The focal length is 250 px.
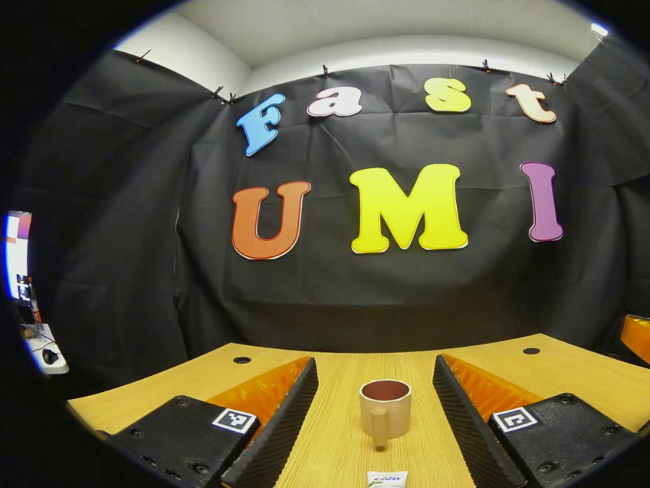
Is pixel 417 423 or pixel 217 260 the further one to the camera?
pixel 217 260

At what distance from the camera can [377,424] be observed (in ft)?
0.69

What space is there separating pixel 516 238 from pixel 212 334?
1.04 meters

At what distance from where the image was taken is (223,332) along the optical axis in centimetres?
72.9

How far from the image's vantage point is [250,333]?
27.83 inches

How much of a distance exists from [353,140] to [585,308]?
0.99m

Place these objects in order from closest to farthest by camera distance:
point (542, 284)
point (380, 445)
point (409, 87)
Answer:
point (380, 445), point (542, 284), point (409, 87)

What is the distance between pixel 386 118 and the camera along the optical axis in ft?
2.34

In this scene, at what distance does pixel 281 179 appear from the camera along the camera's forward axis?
30.09 inches

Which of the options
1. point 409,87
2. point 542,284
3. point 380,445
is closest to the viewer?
point 380,445

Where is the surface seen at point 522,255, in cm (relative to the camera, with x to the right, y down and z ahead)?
(56.4, 2.7, 54.0)

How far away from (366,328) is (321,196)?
453mm

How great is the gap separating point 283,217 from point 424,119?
1.946 ft

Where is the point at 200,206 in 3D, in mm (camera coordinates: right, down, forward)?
(-457, -155, 800)

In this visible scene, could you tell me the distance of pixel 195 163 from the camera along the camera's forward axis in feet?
2.75

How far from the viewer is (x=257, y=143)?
809mm

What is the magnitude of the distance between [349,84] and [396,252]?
77.0cm

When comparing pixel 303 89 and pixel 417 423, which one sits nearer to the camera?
pixel 417 423

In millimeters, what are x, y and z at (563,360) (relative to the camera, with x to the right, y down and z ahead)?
(503, 290, 281)

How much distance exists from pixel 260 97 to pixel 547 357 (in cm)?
138.7

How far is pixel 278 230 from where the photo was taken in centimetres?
74.1

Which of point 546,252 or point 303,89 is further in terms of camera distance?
point 303,89

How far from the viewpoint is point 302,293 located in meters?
0.69
